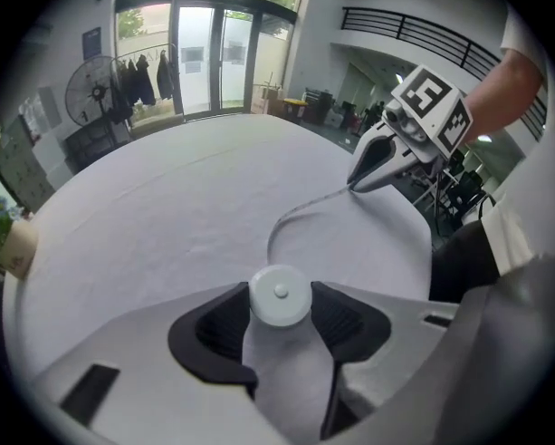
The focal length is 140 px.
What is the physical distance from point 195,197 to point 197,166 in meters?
0.083

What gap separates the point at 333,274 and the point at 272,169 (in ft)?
0.621

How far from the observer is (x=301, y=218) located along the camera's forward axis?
174 mm

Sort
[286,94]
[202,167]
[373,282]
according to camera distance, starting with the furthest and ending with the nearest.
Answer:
[286,94]
[202,167]
[373,282]

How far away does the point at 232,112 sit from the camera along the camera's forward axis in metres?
2.805

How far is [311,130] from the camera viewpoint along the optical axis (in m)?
2.863

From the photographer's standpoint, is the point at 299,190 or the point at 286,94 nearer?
the point at 299,190

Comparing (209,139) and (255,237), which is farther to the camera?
(209,139)

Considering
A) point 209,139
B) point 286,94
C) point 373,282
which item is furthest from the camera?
point 286,94

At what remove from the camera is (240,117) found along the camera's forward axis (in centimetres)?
39.0

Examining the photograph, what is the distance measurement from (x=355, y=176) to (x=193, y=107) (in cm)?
374.9

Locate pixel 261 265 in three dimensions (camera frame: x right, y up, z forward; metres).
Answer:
(-0.017, -0.044, 0.136)

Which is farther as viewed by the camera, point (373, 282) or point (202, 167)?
point (202, 167)

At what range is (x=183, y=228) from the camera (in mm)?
145

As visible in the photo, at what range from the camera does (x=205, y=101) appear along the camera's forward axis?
2246mm

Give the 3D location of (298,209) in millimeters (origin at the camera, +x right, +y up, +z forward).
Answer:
(28, 17, 183)

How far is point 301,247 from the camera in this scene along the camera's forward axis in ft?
0.496

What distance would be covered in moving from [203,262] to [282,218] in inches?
4.06

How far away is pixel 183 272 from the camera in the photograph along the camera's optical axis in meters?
0.120

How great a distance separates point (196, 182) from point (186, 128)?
290 millimetres

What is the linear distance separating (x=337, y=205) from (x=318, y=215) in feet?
0.139

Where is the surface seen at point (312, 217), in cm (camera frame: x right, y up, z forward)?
(4.7, 0.7, 17.8)

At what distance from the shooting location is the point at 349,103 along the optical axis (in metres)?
4.084
